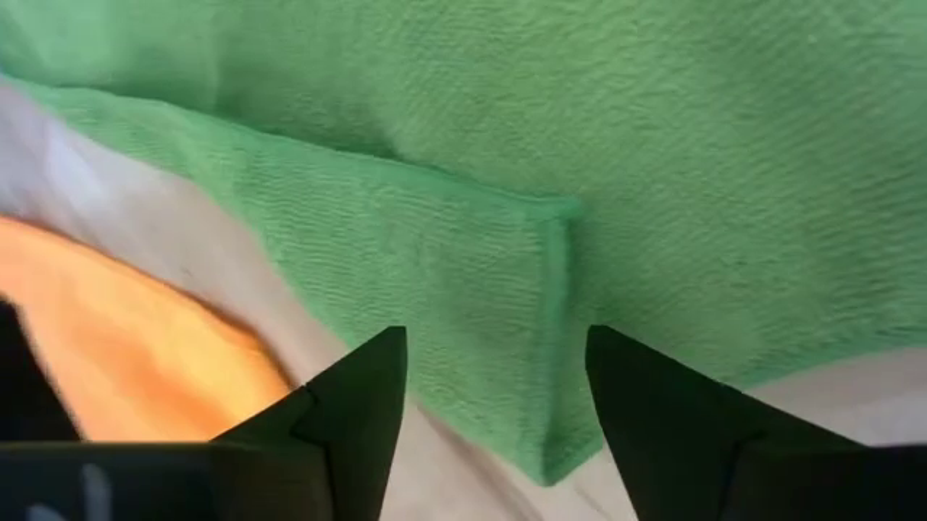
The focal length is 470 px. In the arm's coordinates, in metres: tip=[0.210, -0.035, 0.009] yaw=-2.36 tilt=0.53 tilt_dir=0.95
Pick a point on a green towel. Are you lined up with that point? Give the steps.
Green towel: at (400, 128)
Where the gripper would land: (529, 312)
Error right in the picture ≈ -0.039 m
Error up in the picture ≈ 0.043 m
Picture right, in the arm's axes = (cos(yaw), sin(yaw)) = (cos(-2.36), sin(-2.36)) = (-0.710, -0.704)
Picture up, in the arm's axes = (-sin(yaw), cos(yaw)) = (0.704, -0.710)
Move = error right × picture right + error up × picture up = -0.039 × (-0.710, -0.704) + 0.043 × (0.704, -0.710) = (0.058, -0.003) m
Goal = tip + move = (0.210, -0.035) + (0.058, -0.003) = (0.268, -0.038) m
Length of the move = √(0.058² + (-0.003)²) = 0.058 m
Lined up (within 0.02 m)? 0.058 ≥ 0.02, so no
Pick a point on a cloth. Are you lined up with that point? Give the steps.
Cloth: at (162, 375)
Where the gripper would land: (529, 312)
Error right in the picture ≈ -0.200 m
Error up in the picture ≈ -0.098 m
Picture right, in the arm's axes = (cos(yaw), sin(yaw)) = (cos(-2.36), sin(-2.36)) = (-0.710, -0.704)
Picture up, in the arm's axes = (-sin(yaw), cos(yaw)) = (0.704, -0.710)
Move = error right × picture right + error up × picture up = -0.200 × (-0.710, -0.704) + (-0.098) × (0.704, -0.710) = (0.073, 0.210) m
Goal = tip + move = (0.210, -0.035) + (0.073, 0.210) = (0.283, 0.175) m
Length of the move = √(0.073² + 0.210²) = 0.222 m
Lined up (within 0.02 m)? 0.222 ≥ 0.02, so no
